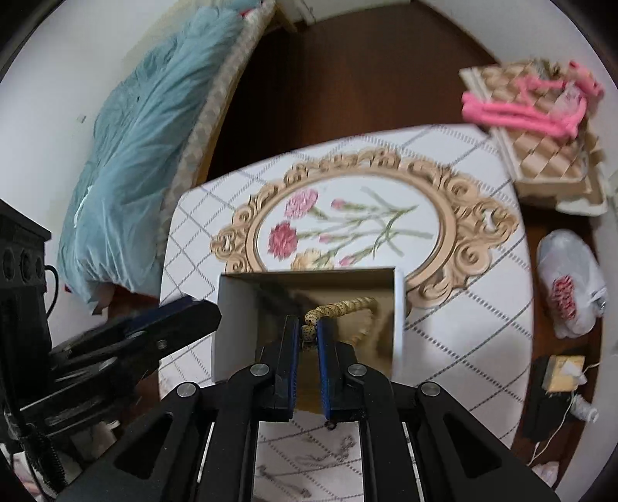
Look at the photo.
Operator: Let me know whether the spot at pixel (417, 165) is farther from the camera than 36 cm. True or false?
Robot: False
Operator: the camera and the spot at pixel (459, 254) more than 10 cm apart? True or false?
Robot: True
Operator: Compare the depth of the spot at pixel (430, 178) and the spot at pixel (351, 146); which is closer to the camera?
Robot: The spot at pixel (430, 178), it seems.
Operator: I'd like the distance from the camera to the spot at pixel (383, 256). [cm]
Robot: Around 23.4 cm.
